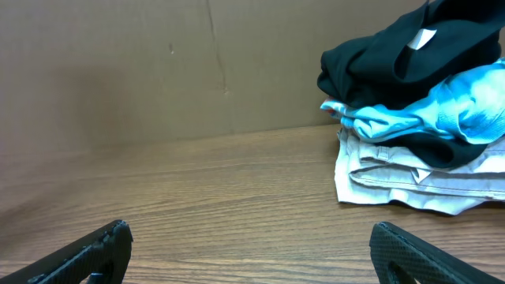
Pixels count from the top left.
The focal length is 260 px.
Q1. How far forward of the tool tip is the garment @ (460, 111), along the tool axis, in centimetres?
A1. That'd be 19.9 cm.

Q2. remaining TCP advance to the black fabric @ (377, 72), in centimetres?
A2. Estimated 24.2 cm.

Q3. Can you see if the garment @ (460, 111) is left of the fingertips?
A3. No

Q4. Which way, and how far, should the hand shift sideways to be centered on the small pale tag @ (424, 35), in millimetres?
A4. Probably 207 mm right.

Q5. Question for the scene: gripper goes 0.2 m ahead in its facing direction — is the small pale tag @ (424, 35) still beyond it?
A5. Yes

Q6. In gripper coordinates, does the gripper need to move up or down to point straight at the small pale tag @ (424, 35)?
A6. Move up.

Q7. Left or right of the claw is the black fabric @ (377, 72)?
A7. My answer: right.

